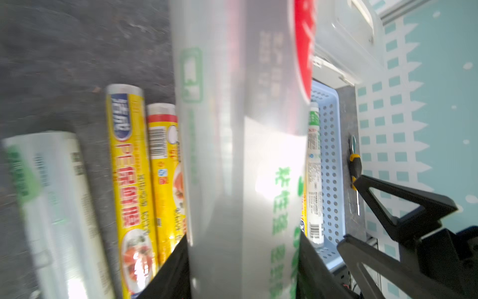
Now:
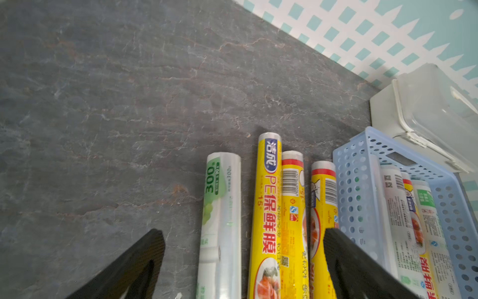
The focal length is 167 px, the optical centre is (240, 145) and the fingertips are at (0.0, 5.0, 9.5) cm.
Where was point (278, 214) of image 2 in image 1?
[141, 183]
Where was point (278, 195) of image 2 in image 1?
[138, 163]
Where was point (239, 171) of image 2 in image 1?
[69, 151]
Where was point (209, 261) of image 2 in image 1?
[41, 266]
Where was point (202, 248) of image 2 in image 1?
[31, 254]
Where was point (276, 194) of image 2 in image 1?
[134, 163]
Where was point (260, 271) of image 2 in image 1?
[123, 244]
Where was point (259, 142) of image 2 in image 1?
[106, 100]
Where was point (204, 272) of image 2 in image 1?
[40, 276]
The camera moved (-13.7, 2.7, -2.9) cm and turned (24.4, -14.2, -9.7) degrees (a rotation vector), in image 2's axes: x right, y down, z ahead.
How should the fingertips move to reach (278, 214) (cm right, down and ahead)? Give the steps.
In image 1: (141, 183)
Lens distortion: small
With the camera's turn undone = (141, 183) rotated by (-24.4, 14.2, 9.7) degrees = (168, 244)
Parallax in x = 168 - 278 = -110 px
Pixels from centre = 168 - 240 = -72 px
Depth = (focal length * move right - pixels from centre * move ahead) / parallax = (167 * (-13.7) - (-72) * (-2.9)) / (-110) = (-2287.9 - 208.8) / (-110) = -2496.7 / (-110) = 22.7 cm
Right of the camera ~ 5.2 cm
Down from the camera ~ 8.7 cm
Offset = (right, down, depth) - fingertips = (5.2, 8.7, 22.7) - (0.0, 5.0, 9.5) = (5.2, 3.7, 13.2) cm
Between the fingers? no
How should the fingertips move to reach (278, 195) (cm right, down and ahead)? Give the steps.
In image 1: (138, 163)
Lens distortion: small
With the camera's turn undone = (138, 163) rotated by (-24.4, 14.2, 9.7) degrees = (173, 221)
Parallax in x = 173 - 278 = -105 px
Pixels from centre = 173 - 240 = -67 px
Depth = (focal length * move right - pixels from centre * move ahead) / parallax = (167 * (-13.7) - (-67) * (-2.9)) / (-105) = (-2287.9 - 194.3) / (-105) = -2482.2 / (-105) = 23.6 cm
Right of the camera ~ 5.3 cm
Down from the camera ~ 6.6 cm
Offset = (right, down, depth) - fingertips = (5.3, 6.6, 23.6) - (0.0, 5.0, 9.5) = (5.3, 1.6, 14.1) cm
Between the fingers? no
